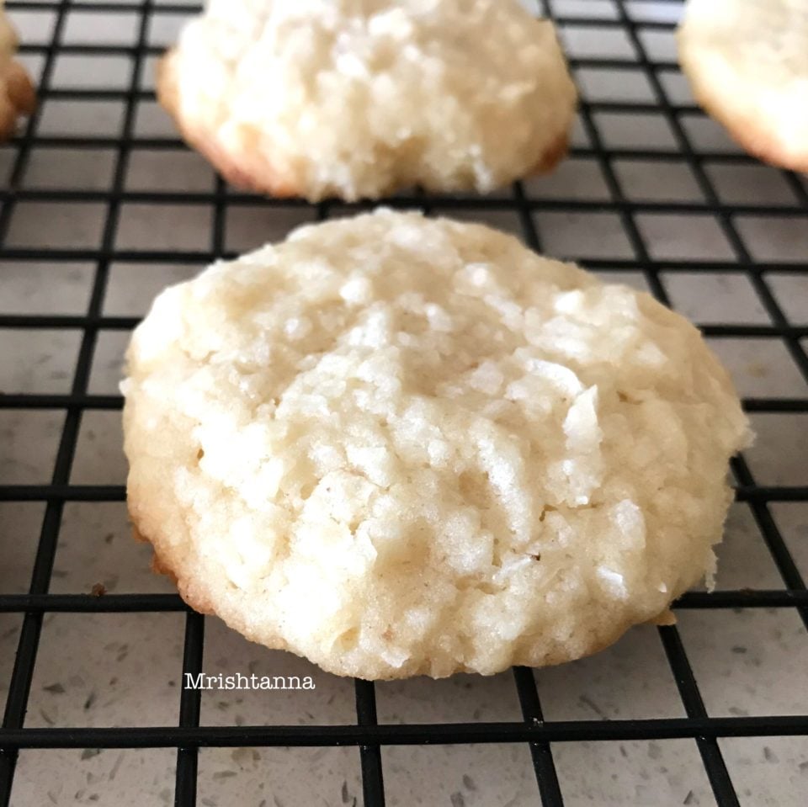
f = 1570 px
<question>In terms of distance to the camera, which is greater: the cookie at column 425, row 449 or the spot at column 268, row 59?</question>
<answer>the spot at column 268, row 59</answer>
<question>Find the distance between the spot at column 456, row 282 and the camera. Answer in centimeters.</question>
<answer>about 17.5 cm</answer>
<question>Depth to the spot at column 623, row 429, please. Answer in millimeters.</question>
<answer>about 159 mm</answer>
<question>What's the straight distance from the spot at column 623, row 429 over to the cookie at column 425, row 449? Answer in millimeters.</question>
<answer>about 21 mm</answer>
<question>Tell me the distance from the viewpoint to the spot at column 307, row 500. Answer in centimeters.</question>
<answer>about 15.2 cm</answer>
